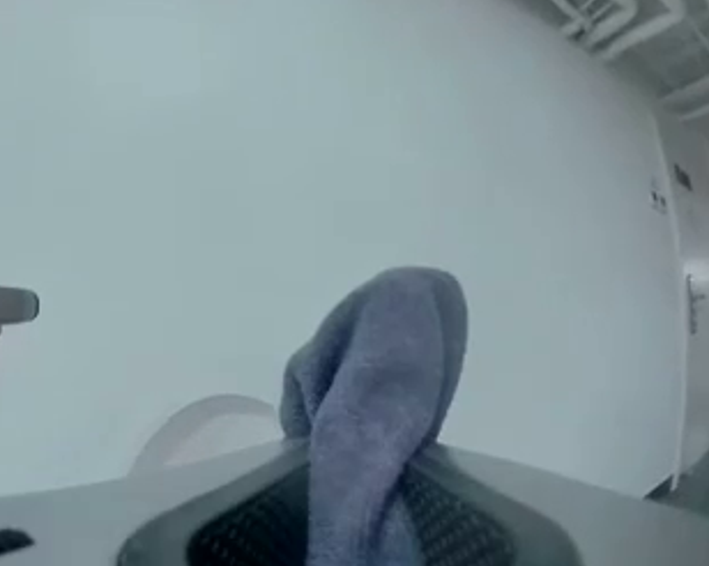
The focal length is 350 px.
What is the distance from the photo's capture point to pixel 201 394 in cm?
55.1

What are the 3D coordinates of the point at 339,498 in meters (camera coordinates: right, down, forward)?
(-0.004, 0.059, 0.087)

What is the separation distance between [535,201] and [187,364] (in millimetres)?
997

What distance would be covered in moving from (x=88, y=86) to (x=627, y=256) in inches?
68.96

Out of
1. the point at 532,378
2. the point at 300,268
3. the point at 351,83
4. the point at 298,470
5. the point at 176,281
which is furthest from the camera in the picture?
the point at 532,378

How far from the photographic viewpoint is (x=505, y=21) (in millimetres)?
1055

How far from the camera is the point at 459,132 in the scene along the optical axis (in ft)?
2.841

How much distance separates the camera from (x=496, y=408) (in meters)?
0.809

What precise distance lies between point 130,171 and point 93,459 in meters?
0.505

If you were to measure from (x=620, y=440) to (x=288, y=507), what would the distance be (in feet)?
4.892

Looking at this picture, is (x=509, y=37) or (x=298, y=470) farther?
(x=509, y=37)

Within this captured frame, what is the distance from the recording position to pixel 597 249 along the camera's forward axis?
1.069 meters

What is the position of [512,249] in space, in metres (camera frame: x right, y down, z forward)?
(0.427, -0.089, 0.889)

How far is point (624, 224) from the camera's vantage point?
3.876 feet

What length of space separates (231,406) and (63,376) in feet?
0.958

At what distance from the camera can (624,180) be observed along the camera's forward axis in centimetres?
123.6

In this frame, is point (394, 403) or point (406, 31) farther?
point (406, 31)

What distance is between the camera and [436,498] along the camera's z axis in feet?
0.265

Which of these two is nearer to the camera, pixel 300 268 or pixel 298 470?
pixel 298 470

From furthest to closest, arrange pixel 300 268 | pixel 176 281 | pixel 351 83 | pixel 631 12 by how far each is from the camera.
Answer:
pixel 631 12 → pixel 351 83 → pixel 300 268 → pixel 176 281

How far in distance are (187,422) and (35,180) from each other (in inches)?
20.27

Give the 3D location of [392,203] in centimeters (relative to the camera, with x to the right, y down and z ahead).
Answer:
(8.5, -17.7, 75.5)

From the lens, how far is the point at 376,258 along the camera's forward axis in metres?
0.719
